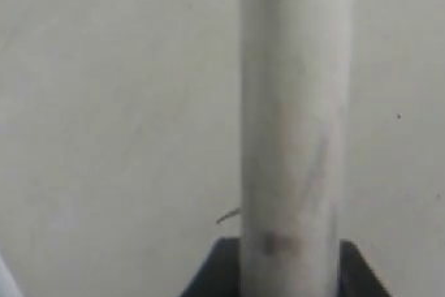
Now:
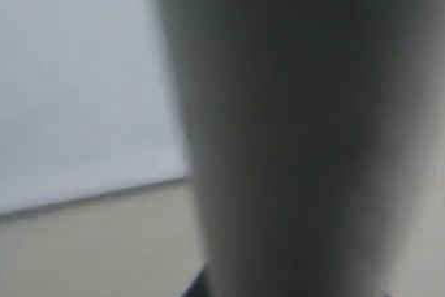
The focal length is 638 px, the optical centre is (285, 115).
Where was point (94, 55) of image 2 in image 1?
out of view
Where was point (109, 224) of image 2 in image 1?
out of view
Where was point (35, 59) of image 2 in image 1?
out of view
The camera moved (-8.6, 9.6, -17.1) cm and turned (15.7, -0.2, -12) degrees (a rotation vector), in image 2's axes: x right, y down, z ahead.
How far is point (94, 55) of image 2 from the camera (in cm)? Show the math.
Same point in image 1: out of view, so can't triangulate
Estimated depth ≈ 36.5 cm
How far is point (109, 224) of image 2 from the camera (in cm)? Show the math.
Same point in image 1: out of view, so can't triangulate
Estimated depth ≈ 36.3 cm
